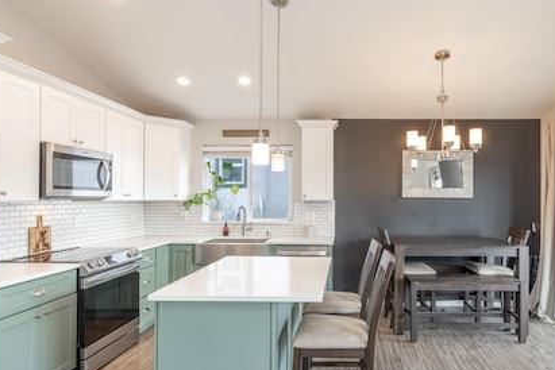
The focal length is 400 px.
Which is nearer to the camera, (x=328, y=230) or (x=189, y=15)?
(x=189, y=15)

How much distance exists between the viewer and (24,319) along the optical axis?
2776 mm

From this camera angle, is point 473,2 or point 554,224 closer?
point 473,2

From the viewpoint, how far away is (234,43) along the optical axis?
12.6 feet

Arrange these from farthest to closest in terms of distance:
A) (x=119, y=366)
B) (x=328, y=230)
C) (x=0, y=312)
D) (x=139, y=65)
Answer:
(x=328, y=230)
(x=139, y=65)
(x=119, y=366)
(x=0, y=312)

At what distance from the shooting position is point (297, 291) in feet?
6.90

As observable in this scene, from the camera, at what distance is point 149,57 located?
165 inches

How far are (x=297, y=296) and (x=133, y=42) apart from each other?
3.08 meters

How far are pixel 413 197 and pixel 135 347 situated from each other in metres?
3.48

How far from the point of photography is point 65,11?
3.66 m

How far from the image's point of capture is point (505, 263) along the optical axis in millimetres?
4396

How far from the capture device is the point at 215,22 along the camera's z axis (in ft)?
11.7

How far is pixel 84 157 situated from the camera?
3761mm

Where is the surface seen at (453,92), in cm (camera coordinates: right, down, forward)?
(200, -105, 429)

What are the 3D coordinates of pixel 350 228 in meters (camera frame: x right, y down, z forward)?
(0.97, 0.57, 5.08)

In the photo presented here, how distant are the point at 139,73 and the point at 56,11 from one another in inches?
37.8

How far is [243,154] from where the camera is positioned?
5.44 metres

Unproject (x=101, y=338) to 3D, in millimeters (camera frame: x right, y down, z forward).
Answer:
(-1385, 1242, 3449)

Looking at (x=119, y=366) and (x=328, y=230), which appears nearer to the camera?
(x=119, y=366)

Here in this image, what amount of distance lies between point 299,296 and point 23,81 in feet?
8.80

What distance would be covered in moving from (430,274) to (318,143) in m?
2.04

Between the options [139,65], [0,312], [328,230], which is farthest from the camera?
[328,230]

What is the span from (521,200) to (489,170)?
56cm
